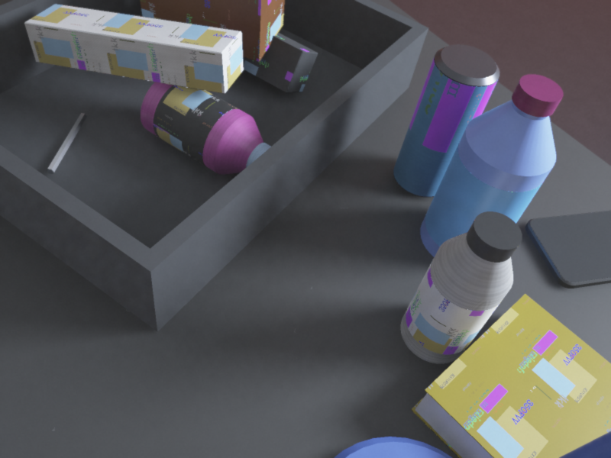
Tell me how far it is between pixel (560,108) and the bottle at (496,162).
A) 65.2 in
B) 97.7 in
C) 146.4 in
Answer:
A) 65.2 in
how far away is pixel (152,295) from the camera in this shot
A) 9.0 in
B) 14.8 in
Answer:
B) 14.8 in
Quick check: how far is pixel (211,127) from the can at (444,115)?
A) 4.7 in
B) 7.5 in
Answer:
B) 7.5 in
Estimate how far from the lens the bottle at (496,162) is.
A) 32.3 in
B) 66.0 in
C) 15.8 in
D) 7.7 in
Answer:
C) 15.8 in
How far is it from pixel (575,180) over to pixel (10,166)?
A) 20.3 in
B) 161.3 in
C) 40.5 in
D) 80.8 in
Answer:
A) 20.3 in
Could you check which is nearer to the camera, pixel (575,180) or the can at (444,115)?
A) the can at (444,115)
B) pixel (575,180)
Answer:
A) the can at (444,115)
For pixel (560,108) and pixel (457,10), whose distance to the camera is larger?
A) pixel (560,108)
B) pixel (457,10)
Answer:
B) pixel (457,10)
